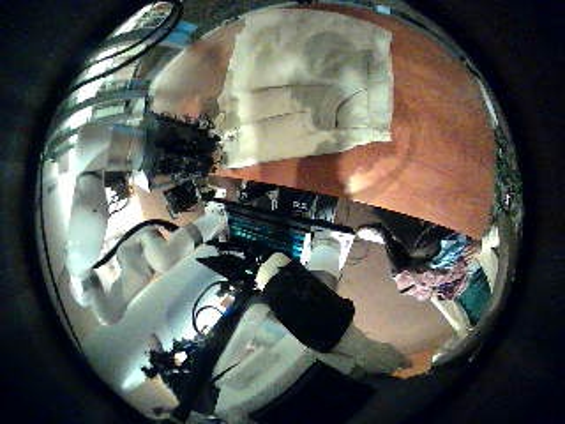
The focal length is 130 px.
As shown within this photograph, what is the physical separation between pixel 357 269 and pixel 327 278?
4.008 feet

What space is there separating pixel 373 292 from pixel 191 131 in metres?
1.937

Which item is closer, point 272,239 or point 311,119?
point 311,119

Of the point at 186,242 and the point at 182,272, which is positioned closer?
the point at 186,242

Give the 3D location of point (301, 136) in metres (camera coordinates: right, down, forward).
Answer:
(0.049, -0.150, 0.256)

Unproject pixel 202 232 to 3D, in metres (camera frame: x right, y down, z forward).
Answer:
(-0.277, 0.086, 0.445)

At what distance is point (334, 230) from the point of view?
0.365 metres

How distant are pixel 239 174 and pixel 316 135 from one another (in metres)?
0.234

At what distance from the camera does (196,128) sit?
21.0 cm

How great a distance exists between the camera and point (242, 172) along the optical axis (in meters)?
0.362

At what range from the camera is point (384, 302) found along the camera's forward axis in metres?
1.140

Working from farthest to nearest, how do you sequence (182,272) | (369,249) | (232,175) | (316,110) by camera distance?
(369,249) > (182,272) > (232,175) > (316,110)

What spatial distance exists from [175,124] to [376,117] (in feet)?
1.163

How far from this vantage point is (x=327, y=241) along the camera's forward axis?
0.374 m

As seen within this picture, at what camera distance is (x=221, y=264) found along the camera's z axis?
1.615 feet

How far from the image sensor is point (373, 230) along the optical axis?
2.899 feet

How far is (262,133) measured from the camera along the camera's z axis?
29.0 cm

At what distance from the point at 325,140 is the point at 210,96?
0.379 metres

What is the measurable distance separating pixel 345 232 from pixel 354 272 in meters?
1.188

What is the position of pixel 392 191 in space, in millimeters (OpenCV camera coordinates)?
(243, -36, 224)

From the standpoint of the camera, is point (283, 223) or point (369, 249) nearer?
point (283, 223)

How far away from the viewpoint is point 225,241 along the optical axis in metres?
0.588

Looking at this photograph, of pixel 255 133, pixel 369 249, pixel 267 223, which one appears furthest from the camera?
pixel 369 249
